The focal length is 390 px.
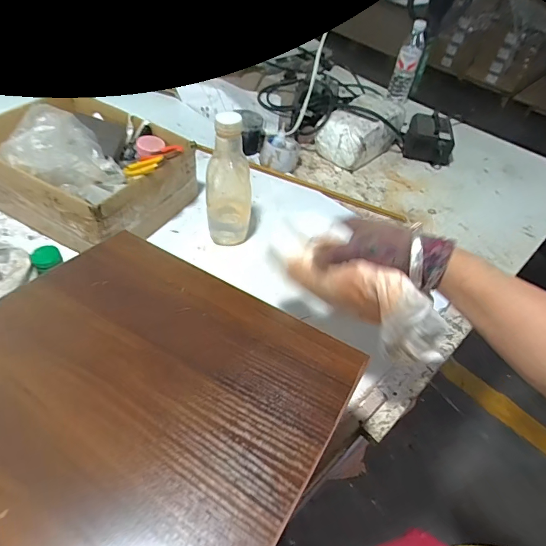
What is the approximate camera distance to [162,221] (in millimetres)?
723

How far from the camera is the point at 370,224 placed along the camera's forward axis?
0.41 meters

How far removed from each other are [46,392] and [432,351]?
379 mm

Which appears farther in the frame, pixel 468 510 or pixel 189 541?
pixel 468 510

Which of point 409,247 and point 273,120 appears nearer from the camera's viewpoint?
point 409,247

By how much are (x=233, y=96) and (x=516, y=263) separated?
0.81m

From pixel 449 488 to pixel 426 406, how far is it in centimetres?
27.8

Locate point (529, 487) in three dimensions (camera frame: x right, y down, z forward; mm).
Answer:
(820, 684, 1241)

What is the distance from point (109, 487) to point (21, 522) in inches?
2.10

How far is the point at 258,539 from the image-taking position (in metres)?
0.26

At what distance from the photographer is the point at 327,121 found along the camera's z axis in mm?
943

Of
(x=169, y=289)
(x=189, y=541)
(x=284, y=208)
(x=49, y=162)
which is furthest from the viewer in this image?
(x=284, y=208)

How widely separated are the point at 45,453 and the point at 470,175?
3.782 ft

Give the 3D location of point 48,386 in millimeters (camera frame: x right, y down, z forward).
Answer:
(-187, 95, 323)

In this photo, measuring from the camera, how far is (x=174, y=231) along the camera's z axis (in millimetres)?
723

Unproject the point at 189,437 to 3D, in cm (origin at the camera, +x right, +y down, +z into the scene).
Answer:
(-6.5, 13.0, 30.6)

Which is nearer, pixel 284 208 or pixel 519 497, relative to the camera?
pixel 284 208

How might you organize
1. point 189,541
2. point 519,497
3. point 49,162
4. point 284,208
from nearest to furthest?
point 189,541, point 49,162, point 284,208, point 519,497

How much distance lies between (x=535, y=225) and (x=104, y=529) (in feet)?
3.34

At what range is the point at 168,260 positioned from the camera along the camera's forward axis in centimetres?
46.5

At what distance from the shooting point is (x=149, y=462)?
289 millimetres

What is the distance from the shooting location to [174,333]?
0.39m

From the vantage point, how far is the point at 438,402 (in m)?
1.44
